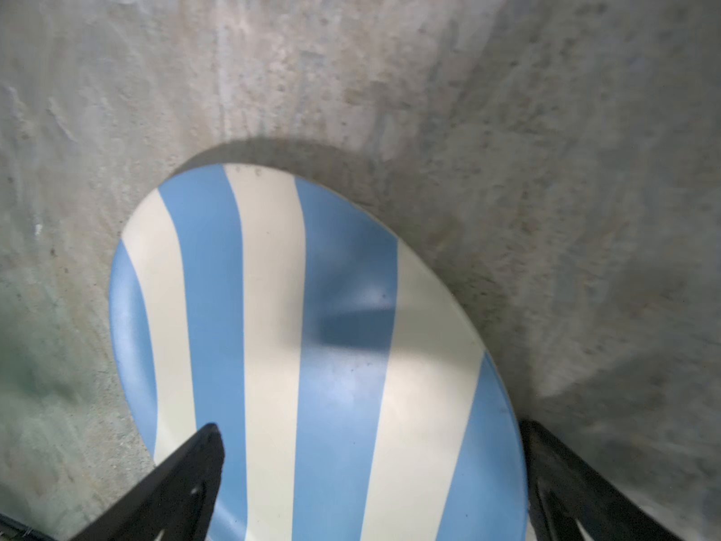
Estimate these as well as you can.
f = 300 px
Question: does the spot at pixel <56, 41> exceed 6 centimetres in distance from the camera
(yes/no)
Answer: Yes

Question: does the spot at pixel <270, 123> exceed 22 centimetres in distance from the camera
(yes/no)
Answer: No

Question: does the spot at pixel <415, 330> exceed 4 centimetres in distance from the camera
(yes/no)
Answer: Yes

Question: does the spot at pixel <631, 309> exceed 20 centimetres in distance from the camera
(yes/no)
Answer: No

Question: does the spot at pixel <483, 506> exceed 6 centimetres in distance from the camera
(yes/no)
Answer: Yes

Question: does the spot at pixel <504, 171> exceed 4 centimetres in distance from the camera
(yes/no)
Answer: Yes

